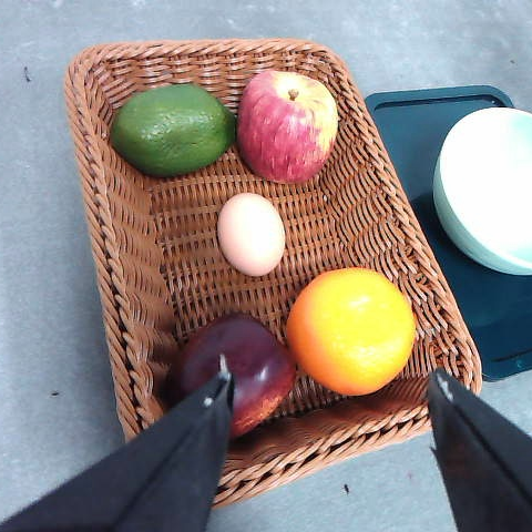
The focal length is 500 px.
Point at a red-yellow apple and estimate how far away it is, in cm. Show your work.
Location: (286, 132)
Edges: (283, 182), (291, 73)
Span in pixels = √((291 − 283)² + (182 − 73)²) = 109 px
True span ≈ 7.5 cm
Depth = focal length × true span / span in pixels = 500 × 7.5 / 109 = 34.4 cm
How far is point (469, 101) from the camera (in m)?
0.50
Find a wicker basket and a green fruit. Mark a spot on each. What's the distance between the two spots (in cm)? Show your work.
Wicker basket: at (165, 279), depth ≈ 32.9 cm
Green fruit: at (171, 130), depth ≈ 32.6 cm
Gap in the image plane ≈ 9.7 cm
Depth gap = 32.9 − 32.6 = 0.3 cm
Distance = √(gap in the image plane² + depth gap²) = √(9.7² + 0.3²) = 9.7 cm
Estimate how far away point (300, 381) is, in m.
0.32
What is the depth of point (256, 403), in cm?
25.9
